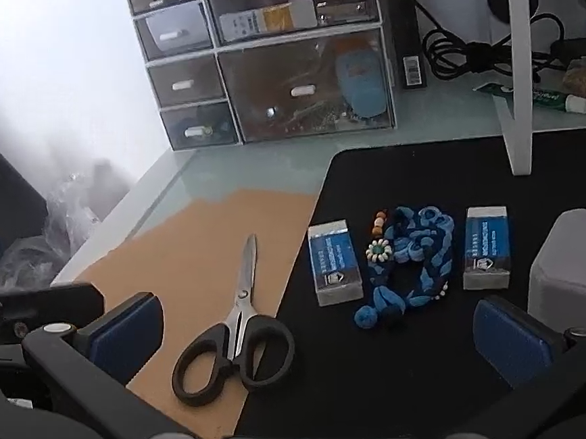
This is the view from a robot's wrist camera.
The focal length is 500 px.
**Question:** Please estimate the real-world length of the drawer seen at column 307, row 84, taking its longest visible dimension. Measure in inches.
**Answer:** 5.5 in.

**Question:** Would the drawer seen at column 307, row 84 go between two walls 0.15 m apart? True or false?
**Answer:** True.

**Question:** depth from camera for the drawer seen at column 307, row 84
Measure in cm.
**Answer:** 43.2 cm.

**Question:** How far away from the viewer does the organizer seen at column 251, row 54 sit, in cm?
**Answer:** 42.8 cm.

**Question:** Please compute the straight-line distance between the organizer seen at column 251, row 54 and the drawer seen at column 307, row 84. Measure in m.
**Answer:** 0.056 m.

